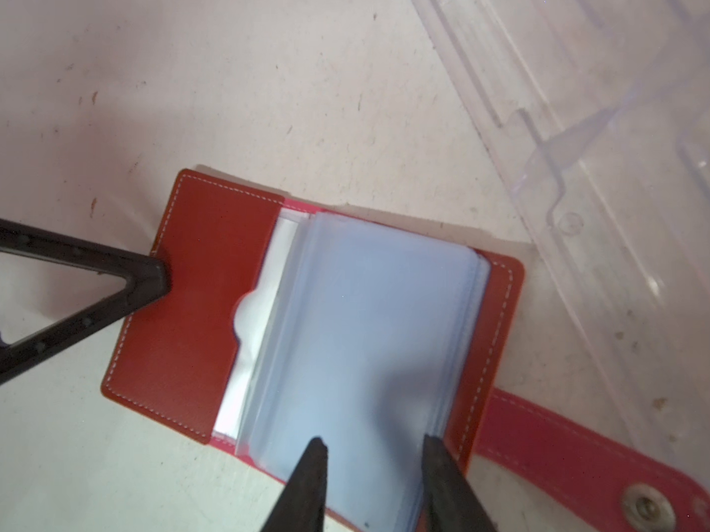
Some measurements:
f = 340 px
Input: In this photo, does point column 435, row 250 lie less than 9cm from the point the shot was taken from?
Output: No
Input: How much distance separates the camera from point column 583, row 9, in centimetres? Round it. Leave out the unit.
Output: 11
Input: Along the viewing direction, how far away is point column 707, row 346, in centimetres? Round it. Leave out the unit.
Output: 9
Input: Point column 583, row 9 from point column 435, row 250, distance, in centimetres? Round it. Leave out the unit.
Output: 10
Input: At what distance from the camera does point column 687, row 201 appear, in centimetres? Round it. Leave out the unit.
Output: 10
Input: how far away is point column 350, row 68 from point column 707, row 346
Give it in centimetres. Round it. Leave out the unit.
Output: 16
